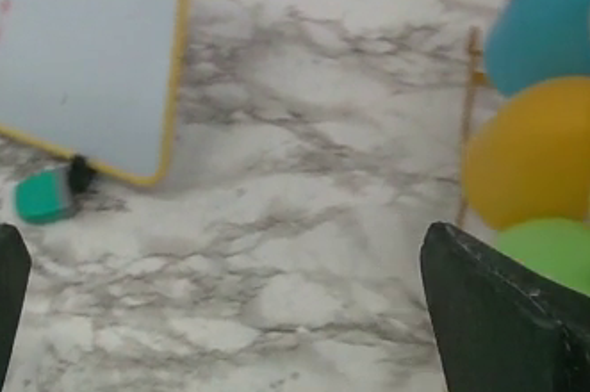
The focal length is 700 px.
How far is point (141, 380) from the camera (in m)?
0.578
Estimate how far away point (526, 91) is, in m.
0.375
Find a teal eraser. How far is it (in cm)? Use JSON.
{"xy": [45, 198], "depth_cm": 63.1}
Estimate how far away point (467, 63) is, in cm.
67.1
